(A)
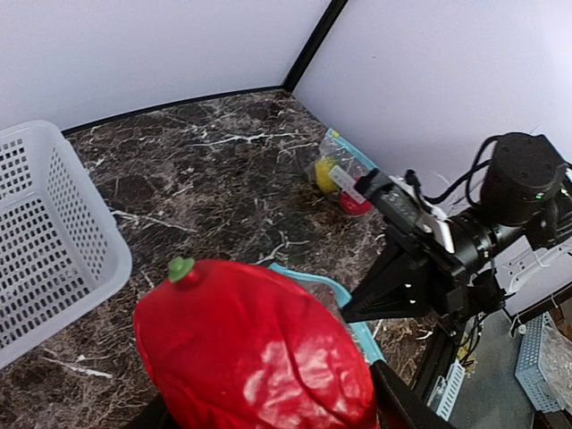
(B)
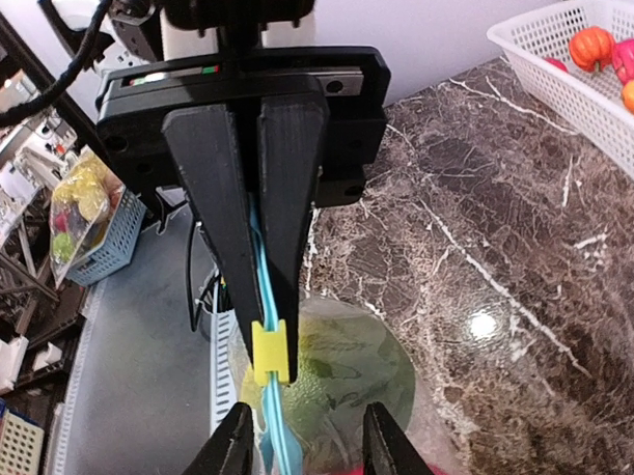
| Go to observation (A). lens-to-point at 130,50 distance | 439mm |
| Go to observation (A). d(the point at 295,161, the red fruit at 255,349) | 617mm |
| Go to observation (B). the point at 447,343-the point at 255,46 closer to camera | The point at 255,46 |
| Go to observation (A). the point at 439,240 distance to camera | 223mm |
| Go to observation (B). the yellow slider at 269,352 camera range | 84mm |
